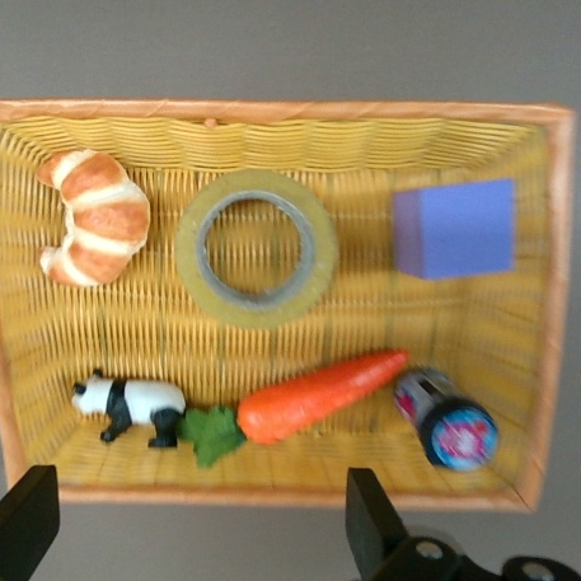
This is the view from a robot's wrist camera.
If the gripper pushed the carrot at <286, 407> sideways away from itself, which way would the carrot slide, right or left, from the camera's view?
Right
Filling the blank in 'the croissant is to the ___ of the purple block at <453, 232>', which word makes it true, left or right?
Left
Sweeping a vertical line from the image's left edge toward its right, would it reach the croissant before the carrot?
Yes
If a text caption were centered exactly between the tape and the purple block at <453, 232>, on which side of the caption would the tape be: left or right?
Left
Suppose the robot wants the small bottle at <455, 431> to leave its view as fast as possible. Should it rotate the camera right or left?
Left
To get farther from the small bottle at <455, 431>, which way should the gripper slide sideways in the camera's view, right or left?
Left
